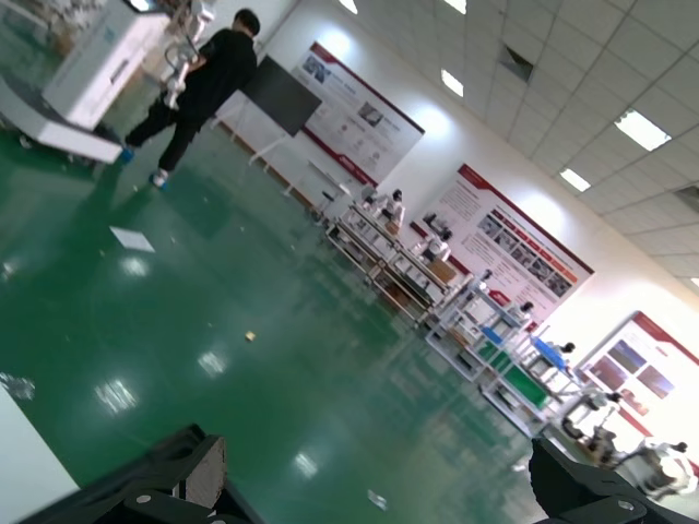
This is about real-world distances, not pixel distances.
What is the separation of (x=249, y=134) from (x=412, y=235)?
3.317 metres

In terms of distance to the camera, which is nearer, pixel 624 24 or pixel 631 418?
pixel 624 24

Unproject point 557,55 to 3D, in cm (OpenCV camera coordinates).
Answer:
(214.5, -219.0, 441.8)

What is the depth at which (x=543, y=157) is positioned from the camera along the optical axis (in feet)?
21.508

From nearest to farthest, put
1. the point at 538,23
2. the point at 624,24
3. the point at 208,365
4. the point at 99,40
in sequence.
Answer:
1. the point at 208,365
2. the point at 99,40
3. the point at 624,24
4. the point at 538,23

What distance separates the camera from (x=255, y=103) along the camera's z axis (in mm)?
6891

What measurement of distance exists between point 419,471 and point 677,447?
543.0cm

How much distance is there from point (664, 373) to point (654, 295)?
3.838ft

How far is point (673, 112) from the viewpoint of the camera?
3.926m

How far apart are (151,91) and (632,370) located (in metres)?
8.212

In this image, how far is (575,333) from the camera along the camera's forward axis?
21.571ft

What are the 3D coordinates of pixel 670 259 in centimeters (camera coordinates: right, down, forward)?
(473.2, -8.4, 629.3)

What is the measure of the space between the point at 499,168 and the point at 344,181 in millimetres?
2527

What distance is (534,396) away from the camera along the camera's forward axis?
20.085ft

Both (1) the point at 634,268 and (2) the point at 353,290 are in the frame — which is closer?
(2) the point at 353,290

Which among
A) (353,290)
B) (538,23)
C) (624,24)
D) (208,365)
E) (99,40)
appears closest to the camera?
(208,365)

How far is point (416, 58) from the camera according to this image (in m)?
6.817

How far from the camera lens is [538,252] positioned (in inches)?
262.71

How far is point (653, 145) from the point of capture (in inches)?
175.75

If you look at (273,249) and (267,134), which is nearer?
(273,249)

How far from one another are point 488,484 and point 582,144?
4.274 meters

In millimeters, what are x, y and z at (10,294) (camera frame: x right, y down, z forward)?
(-1334, 115, 1653)

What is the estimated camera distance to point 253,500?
1.701m
